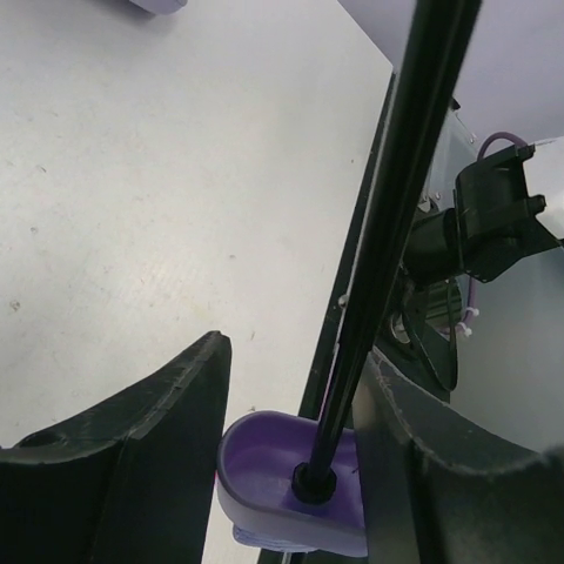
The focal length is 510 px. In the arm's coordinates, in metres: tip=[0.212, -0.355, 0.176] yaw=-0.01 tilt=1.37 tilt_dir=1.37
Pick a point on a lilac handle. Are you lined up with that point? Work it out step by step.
Lilac handle: pixel (274, 476)
Spot straight below the gripper: (79, 416)
Error right in the picture ≈ 0.004 m
Error up in the picture ≈ -0.036 m
Picture right, in the arm's axes = (cos(yaw), sin(yaw)) = (cos(-0.01), sin(-0.01)) = (1.000, -0.010)
Picture up, in the arm's axes = (-sin(yaw), cos(yaw)) = (0.010, 1.000)
Move = error right × picture right + error up × picture up = 0.004 × (1.000, -0.010) + (-0.036) × (0.010, 1.000) = (0.004, -0.036) m
Target = tip + move = (0.212, -0.355) + (0.004, -0.036) = (0.216, -0.391) m
Distance to move = √(0.004² + (-0.036)²) = 0.036 m
Lined up (within 0.02 m)? 0.036 ≥ 0.02, so no
